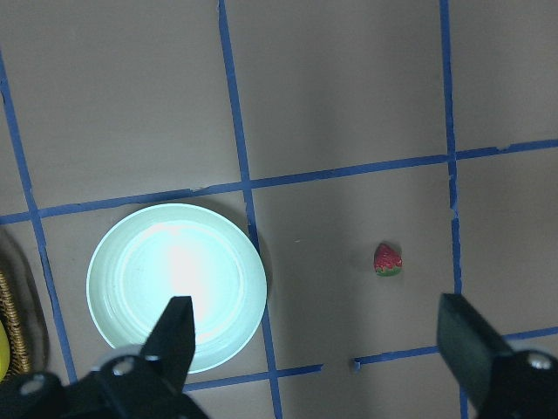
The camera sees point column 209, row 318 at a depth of 481 mm.
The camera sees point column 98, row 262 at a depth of 450 mm.
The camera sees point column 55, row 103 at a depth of 438 mm.
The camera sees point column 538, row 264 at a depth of 502 mm.
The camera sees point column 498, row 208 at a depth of 487 mm.
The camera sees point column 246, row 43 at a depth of 439 mm.
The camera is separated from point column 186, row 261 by 470 mm.
